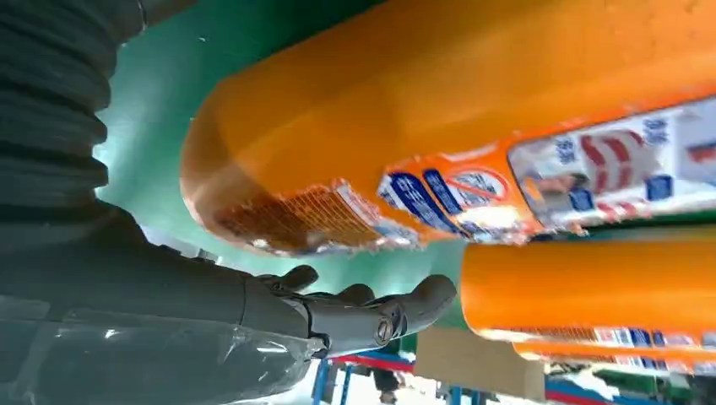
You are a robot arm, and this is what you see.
Q1. Tell me the distance between the point at [682, 261] and the point at [544, 251]. (Unit: cm) No need to be exact. Say it as you would aloud.
A1. seven centimetres

Q2. If I'm looking through this camera, how far away is the point at [682, 261] (cm)? No need to be exact. Say it as you would aloud.
A2. nineteen centimetres

Q3. Give an estimate of the distance between the point at [637, 232] and the point at [510, 312]. (Unit: cm) No need to be exact. Say it as you would aloud.
A3. nine centimetres

Q4. The point at [697, 304] is how far from the camera (cm)? No need to be exact. Say it as you would aloud.
A4. eighteen centimetres

Q5. How far does the point at [697, 304] sit from the point at [554, 284] (cm)? No need to be exact. Say it as you would aloud.
A5. six centimetres

